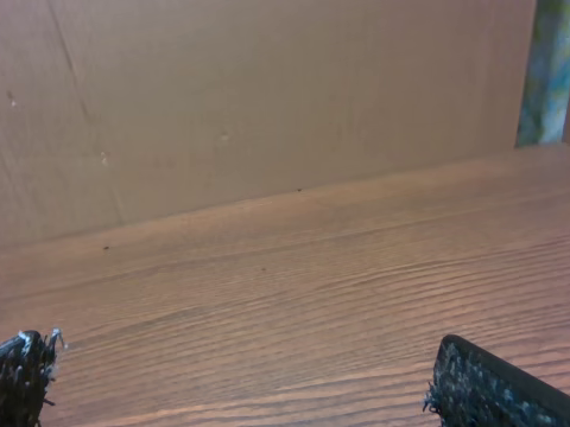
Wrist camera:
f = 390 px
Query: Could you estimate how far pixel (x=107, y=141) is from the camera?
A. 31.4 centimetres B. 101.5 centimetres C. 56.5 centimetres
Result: C. 56.5 centimetres
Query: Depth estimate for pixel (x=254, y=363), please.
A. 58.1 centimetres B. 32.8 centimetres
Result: B. 32.8 centimetres
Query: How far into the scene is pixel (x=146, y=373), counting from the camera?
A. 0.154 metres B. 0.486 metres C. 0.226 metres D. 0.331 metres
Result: D. 0.331 metres
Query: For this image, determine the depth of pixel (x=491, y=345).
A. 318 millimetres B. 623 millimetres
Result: A. 318 millimetres
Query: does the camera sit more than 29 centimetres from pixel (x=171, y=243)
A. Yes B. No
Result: A. Yes
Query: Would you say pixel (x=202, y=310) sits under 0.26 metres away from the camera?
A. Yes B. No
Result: B. No
